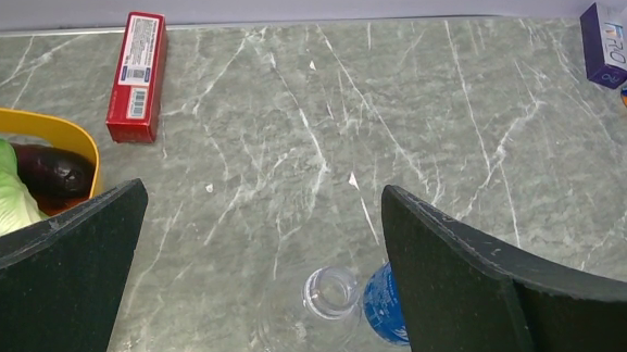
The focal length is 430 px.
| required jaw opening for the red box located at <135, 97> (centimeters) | 6 |
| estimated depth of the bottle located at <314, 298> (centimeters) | 25 |
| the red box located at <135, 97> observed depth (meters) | 0.50 |
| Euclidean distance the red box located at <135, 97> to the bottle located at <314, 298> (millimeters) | 351 |
